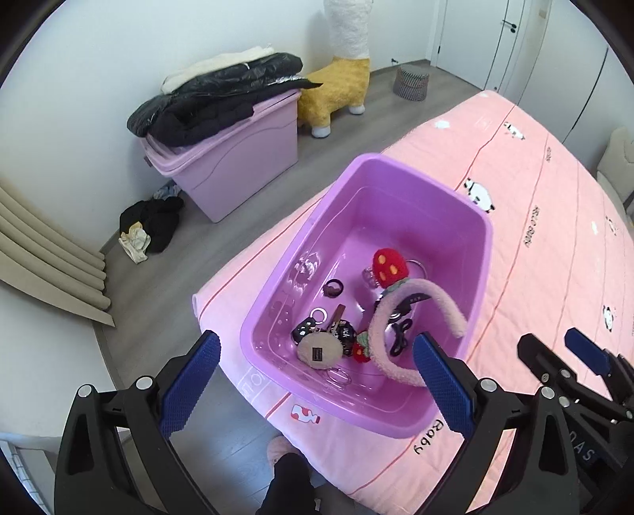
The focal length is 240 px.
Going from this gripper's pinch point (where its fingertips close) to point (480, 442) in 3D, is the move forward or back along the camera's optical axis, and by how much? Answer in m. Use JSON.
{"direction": "back", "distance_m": 0.088}

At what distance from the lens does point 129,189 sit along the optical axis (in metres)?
1.03

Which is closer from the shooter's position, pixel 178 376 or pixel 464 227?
pixel 178 376

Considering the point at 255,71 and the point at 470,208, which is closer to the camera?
the point at 470,208

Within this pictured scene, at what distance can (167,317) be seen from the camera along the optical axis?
3.101ft

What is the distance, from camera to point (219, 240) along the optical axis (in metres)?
1.09

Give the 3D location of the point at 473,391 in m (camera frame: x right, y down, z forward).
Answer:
(0.055, 0.044, 0.064)

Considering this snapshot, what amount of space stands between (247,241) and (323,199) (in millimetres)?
840

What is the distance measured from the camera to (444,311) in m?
0.27

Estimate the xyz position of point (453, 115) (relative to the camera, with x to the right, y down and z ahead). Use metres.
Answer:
(0.518, -0.576, 0.694)

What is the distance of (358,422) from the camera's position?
0.21m

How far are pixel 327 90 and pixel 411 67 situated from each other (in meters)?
0.97

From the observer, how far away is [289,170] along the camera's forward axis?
124.3cm

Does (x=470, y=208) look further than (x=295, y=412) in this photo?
No

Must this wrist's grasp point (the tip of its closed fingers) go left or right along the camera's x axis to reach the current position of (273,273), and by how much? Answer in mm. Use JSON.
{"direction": "left", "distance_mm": 50}

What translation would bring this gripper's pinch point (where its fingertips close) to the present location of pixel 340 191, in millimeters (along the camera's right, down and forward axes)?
(31, -136, 193)

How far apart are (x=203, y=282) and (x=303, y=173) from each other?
0.75 metres

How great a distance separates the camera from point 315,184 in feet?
3.92

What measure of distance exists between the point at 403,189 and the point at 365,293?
7.94 inches

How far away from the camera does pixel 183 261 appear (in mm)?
1059

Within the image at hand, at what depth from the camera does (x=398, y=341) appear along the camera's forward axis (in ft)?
1.36

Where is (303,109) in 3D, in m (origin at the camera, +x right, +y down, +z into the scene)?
(-0.080, -0.859, 1.143)

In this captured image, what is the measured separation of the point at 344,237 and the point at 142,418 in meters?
0.46

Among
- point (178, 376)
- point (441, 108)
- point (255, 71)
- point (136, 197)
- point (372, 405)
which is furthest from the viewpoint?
point (441, 108)

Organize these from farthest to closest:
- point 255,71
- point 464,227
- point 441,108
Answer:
point 441,108
point 255,71
point 464,227

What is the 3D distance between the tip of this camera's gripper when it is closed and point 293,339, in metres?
0.31

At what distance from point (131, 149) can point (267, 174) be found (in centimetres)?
78.2
